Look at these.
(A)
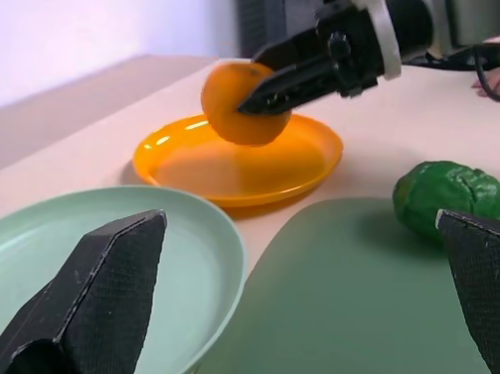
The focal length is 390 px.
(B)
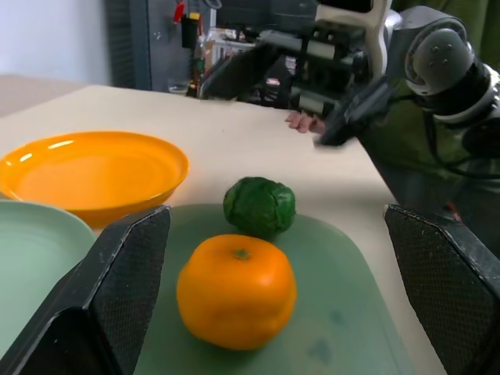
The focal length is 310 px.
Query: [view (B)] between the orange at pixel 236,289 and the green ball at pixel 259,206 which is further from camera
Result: The green ball.
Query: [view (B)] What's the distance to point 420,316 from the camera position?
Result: 8.1 centimeters.
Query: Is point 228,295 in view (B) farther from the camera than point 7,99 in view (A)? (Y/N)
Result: N.
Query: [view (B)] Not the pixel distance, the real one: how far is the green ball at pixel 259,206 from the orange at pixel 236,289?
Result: 10.2 centimeters.
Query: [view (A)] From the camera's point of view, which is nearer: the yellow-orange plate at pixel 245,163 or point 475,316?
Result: Point 475,316.
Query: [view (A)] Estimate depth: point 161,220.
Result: 9.6 centimeters.
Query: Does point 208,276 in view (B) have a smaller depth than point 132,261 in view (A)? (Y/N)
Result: N.
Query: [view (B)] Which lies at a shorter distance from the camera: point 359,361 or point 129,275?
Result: Point 129,275.
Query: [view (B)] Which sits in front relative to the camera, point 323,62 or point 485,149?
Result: Point 323,62.
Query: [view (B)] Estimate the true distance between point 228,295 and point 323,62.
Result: 15.2 centimeters.
